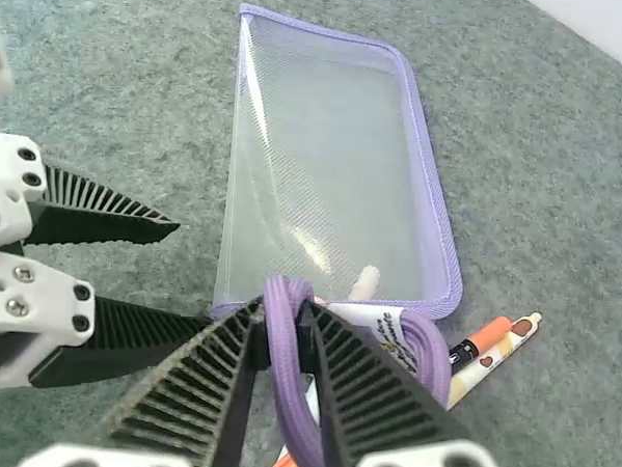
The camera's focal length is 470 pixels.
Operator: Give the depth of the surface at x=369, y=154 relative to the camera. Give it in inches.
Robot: 12.2 inches
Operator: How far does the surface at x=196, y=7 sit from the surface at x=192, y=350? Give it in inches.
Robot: 12.5 inches
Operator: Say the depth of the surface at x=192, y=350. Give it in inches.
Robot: 4.1 inches
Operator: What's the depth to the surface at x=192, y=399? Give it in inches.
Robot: 3.7 inches
